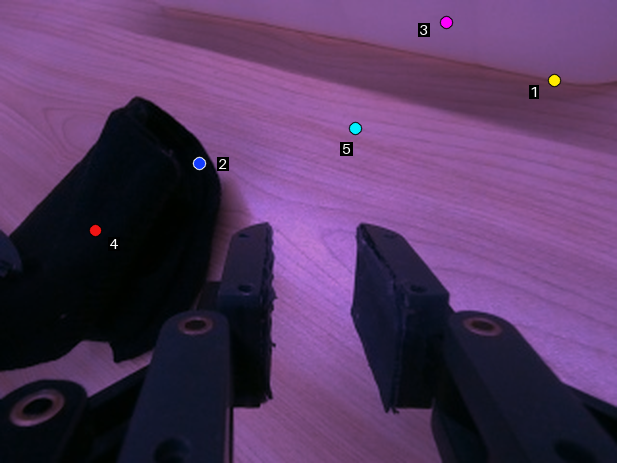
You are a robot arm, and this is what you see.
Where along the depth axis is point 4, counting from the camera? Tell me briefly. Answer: It's about 14.9 centimeters away.
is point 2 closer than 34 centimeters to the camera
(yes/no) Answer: Yes.
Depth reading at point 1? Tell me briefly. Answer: 15.9 centimeters or so.
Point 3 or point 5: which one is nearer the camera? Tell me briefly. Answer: Looks like point 3.
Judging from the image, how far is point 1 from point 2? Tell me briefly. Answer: The distance is about 13.8 centimeters.
